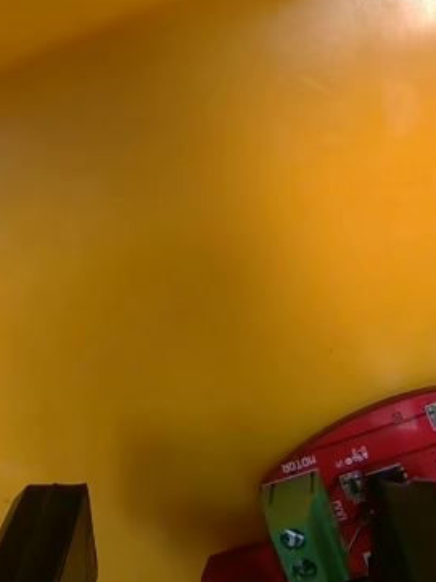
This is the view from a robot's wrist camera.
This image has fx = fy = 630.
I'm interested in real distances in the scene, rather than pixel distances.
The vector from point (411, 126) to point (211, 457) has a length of 2.6 inches.
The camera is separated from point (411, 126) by 3.7 inches.
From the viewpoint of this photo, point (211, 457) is 4.6 inches away.
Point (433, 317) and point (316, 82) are 1.7 inches apart.
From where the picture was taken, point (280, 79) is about 3.7 inches away.
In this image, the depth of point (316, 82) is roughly 3.6 inches.
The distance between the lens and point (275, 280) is 4.1 inches.
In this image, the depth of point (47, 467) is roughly 4.7 inches.
